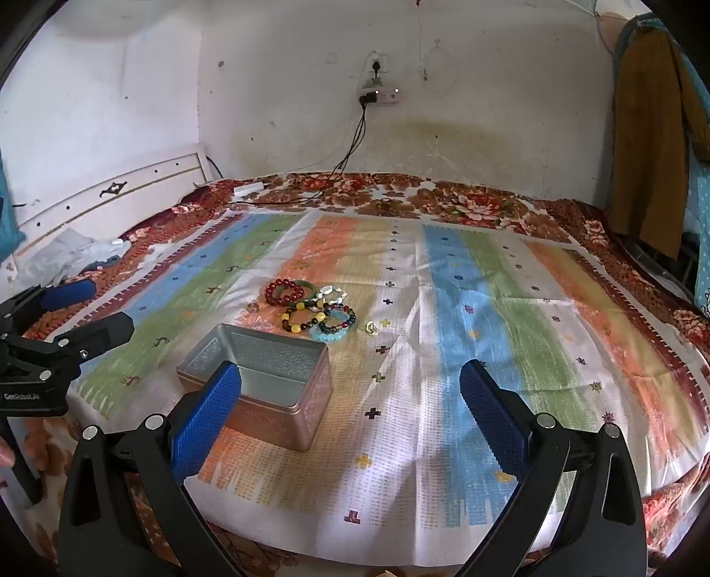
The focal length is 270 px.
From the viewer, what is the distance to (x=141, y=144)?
813 millimetres

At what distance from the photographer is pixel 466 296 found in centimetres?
46.5

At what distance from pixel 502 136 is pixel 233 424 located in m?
1.282

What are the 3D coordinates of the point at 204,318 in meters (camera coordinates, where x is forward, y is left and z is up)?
(0.399, 0.246, -0.046)

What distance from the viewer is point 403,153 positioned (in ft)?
3.449

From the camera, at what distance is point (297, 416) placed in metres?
0.201

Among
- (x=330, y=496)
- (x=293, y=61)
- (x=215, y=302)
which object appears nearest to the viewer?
(x=330, y=496)

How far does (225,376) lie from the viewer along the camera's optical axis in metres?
0.095

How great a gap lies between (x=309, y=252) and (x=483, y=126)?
0.923m

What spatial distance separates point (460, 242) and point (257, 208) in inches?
28.71

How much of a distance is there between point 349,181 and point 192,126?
0.953 meters

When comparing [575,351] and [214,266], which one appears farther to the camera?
[214,266]

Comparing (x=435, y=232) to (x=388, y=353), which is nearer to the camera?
(x=388, y=353)

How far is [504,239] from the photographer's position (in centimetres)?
75.7

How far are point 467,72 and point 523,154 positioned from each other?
43.0cm

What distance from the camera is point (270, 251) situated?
631 mm

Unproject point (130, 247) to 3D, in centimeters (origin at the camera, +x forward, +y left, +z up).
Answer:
(64.9, 71.9, 14.0)

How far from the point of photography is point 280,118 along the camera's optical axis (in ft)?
3.485

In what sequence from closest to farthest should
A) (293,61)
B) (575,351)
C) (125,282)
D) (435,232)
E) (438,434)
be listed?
(438,434), (575,351), (125,282), (435,232), (293,61)

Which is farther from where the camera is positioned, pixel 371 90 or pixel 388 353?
pixel 371 90

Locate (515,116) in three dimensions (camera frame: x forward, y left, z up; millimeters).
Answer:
(834, -689, 740)

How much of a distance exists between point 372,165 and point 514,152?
2.107 ft

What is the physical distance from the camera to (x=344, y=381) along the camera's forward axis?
1.020 feet
